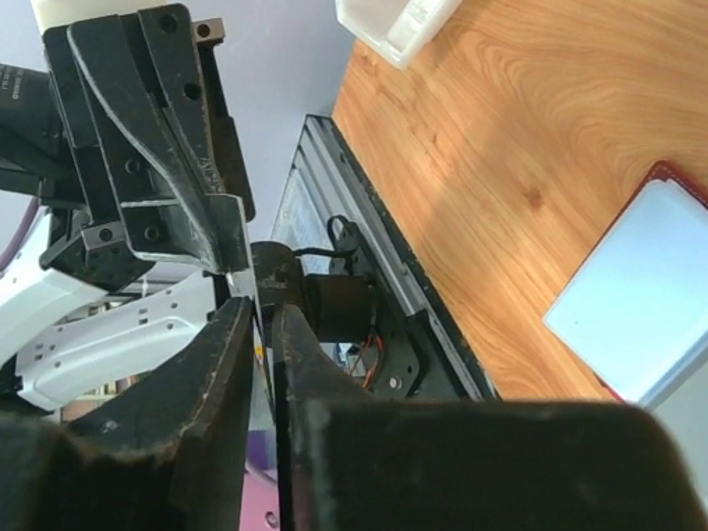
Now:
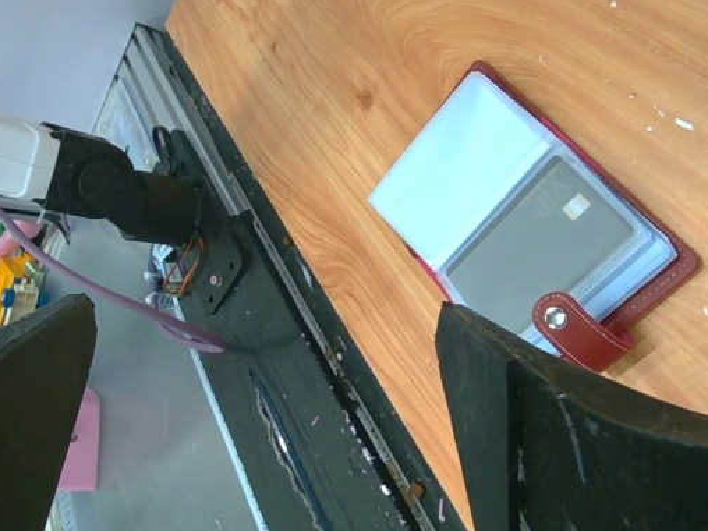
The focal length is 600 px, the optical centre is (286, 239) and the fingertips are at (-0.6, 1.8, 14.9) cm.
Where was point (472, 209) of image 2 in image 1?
[670, 339]
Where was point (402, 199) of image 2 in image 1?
[582, 322]
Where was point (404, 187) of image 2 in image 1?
[585, 306]
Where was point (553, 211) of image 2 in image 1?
out of view
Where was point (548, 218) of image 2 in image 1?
out of view
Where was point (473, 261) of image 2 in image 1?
[679, 401]
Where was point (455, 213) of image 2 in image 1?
[650, 342]
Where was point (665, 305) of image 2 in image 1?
out of view
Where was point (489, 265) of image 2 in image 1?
[701, 410]
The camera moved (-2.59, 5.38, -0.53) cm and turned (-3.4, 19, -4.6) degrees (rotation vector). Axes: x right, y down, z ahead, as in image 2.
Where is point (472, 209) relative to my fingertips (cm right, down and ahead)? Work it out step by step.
Match in image 1: (670, 339)
Lens distortion: small
With the camera's turn undone = (670, 339) rotated by (3.4, -19, 4.6) degrees = (423, 311)
Shift in y = 311 - 209 = 102 px
Pixels from centre = 311 - 239 = 72 px
Depth = (focal length * move down - pixels from centre * move ahead) / shift = (600 * 5.38 - 72 * (-0.53)) / 102 = (3228 - (-38.16)) / 102 = 3266.16 / 102 = 32.0 cm
Right of the camera = (x - centre x) * depth / focal length = (472 - 286) * 32.0 / 600 = 9.9 cm
Down from the camera = (y - centre y) * depth / focal length = (209 - 239) * 32.0 / 600 = -1.6 cm
From the fingertips = (right, down, depth) - fingertips = (9.9, -1.6, 32.0) - (-0.6, 1.8, 14.9) = (10.5, -3.4, 17.1) cm
Would the fingertips close on that exact spot? no
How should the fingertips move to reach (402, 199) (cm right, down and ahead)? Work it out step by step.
Match in image 1: (582, 322)
Lens distortion: small
With the camera's turn undone = (582, 322) rotated by (3.4, -19, 4.6) degrees = (356, 293)
Shift in y = 293 - 199 = 94 px
Pixels from centre = 293 - 239 = 54 px
Depth = (focal length * move down - pixels from centre * move ahead) / shift = (600 * 5.38 - 54 * (-0.53)) / 94 = (3228 - (-28.62)) / 94 = 3256.62 / 94 = 34.6 cm
Right of the camera = (x - centre x) * depth / focal length = (402 - 286) * 34.6 / 600 = 6.7 cm
Down from the camera = (y - centre y) * depth / focal length = (199 - 239) * 34.6 / 600 = -2.3 cm
From the fingertips = (right, down, depth) - fingertips = (6.7, -2.3, 34.6) - (-0.6, 1.8, 14.9) = (7.3, -4.1, 19.7) cm
Would the fingertips close on that exact spot? no
